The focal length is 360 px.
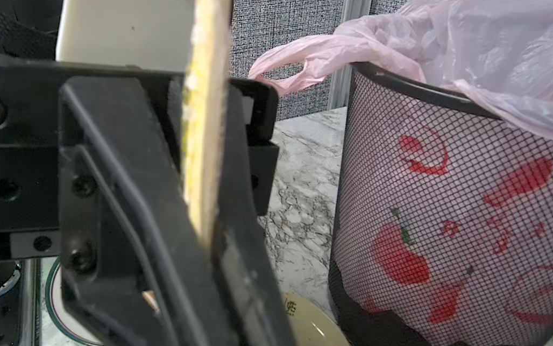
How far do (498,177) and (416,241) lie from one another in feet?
0.24

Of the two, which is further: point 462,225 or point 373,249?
point 373,249

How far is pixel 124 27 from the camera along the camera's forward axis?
0.10m

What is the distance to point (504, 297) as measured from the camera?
0.32 metres

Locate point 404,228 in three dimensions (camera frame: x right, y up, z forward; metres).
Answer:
(0.094, -0.041, 0.316)

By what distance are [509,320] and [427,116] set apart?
0.584 ft

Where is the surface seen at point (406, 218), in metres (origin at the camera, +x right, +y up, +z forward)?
(0.094, -0.033, 0.311)

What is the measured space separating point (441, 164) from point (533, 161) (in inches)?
1.78

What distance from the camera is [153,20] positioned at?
0.10 metres

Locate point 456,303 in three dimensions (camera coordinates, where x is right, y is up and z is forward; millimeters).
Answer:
(136, -96, 329)

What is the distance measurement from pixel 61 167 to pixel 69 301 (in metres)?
0.04

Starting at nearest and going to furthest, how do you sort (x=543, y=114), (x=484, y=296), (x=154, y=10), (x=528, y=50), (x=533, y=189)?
(x=154, y=10) < (x=543, y=114) < (x=533, y=189) < (x=484, y=296) < (x=528, y=50)

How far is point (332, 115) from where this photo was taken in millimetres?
934

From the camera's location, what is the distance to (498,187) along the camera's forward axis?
270 millimetres

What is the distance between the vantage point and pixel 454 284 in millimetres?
321

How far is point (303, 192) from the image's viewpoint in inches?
25.47

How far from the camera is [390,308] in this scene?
362mm

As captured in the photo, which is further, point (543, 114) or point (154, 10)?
point (543, 114)

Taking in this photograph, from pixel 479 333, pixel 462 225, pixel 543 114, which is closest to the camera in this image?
pixel 543 114

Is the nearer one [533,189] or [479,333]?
[533,189]

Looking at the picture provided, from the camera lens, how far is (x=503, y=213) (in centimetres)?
27.9

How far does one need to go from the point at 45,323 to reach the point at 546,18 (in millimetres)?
568

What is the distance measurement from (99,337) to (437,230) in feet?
0.88
